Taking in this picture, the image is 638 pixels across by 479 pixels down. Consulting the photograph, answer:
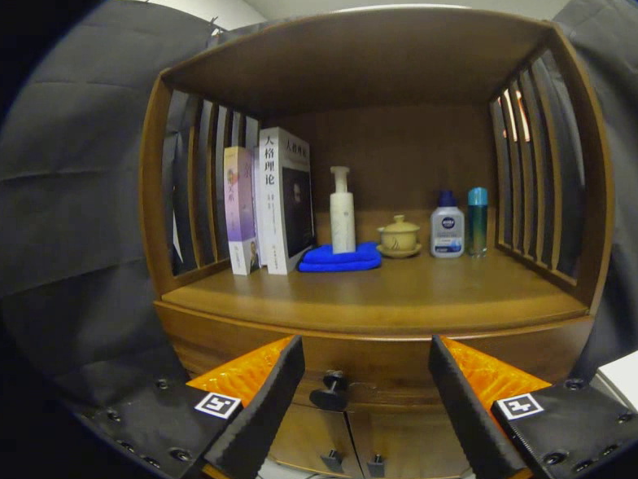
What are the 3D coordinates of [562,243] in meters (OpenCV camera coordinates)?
(0.307, 0.007, 0.235)

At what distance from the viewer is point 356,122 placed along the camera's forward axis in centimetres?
53.0

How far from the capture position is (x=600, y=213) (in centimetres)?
13.8

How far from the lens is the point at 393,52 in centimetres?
27.3

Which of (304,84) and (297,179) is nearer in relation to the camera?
(304,84)

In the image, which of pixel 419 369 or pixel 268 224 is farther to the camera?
pixel 268 224

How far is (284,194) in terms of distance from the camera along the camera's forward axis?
42.6 cm

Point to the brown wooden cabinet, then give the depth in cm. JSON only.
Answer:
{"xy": [368, 314], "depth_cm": 26.3}

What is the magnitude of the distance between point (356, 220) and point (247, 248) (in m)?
0.248

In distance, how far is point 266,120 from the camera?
0.580m

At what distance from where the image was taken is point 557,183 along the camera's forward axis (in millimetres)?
223

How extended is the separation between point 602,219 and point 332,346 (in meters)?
0.296

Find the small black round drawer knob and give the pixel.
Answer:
(332,392)

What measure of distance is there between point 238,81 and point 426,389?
54.9cm

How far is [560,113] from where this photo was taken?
0.200 m

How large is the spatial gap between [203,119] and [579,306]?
24.71 inches

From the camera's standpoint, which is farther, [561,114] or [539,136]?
[539,136]

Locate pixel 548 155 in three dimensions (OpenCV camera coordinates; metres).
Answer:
(0.289, -0.128, 0.232)

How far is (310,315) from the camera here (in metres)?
0.272
